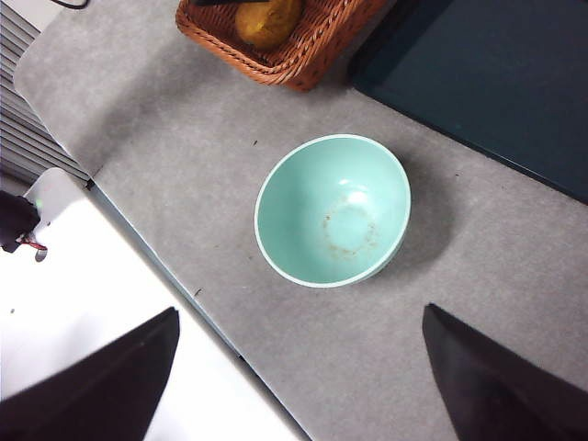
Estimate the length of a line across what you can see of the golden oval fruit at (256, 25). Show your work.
Real size ≈ 6.2 cm
Opposite edges: (235, 25), (295, 25)
Size in the image = 295 - 235 = 60 px
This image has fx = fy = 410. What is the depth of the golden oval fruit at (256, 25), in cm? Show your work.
Distance from the camera = focal length * real size / size in the image = 410 * 6.2 / 60 = 42.4 cm
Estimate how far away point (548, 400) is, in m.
0.073
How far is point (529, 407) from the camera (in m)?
0.074
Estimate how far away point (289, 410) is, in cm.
31.8
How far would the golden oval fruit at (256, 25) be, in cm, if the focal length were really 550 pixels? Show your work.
Distance from the camera = focal length * real size / size in the image = 550 * 6.2 / 60 = 56.8 cm
